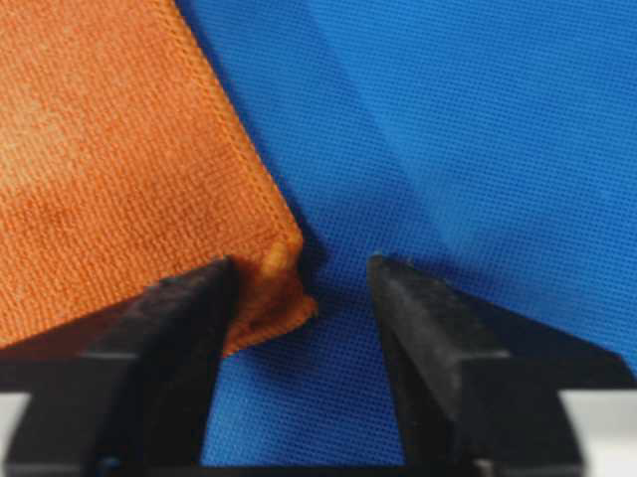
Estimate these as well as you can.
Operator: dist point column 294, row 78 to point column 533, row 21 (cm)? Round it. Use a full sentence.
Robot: Going straight from point column 294, row 78 to point column 533, row 21 covers 7 cm.
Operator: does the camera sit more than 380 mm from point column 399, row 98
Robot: no
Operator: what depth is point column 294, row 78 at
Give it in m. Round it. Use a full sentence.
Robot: Point column 294, row 78 appears at a camera distance of 0.19 m.
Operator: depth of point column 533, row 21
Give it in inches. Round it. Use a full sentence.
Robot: The z-distance from the camera to point column 533, row 21 is 7 in.
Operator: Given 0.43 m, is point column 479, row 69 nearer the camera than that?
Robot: yes
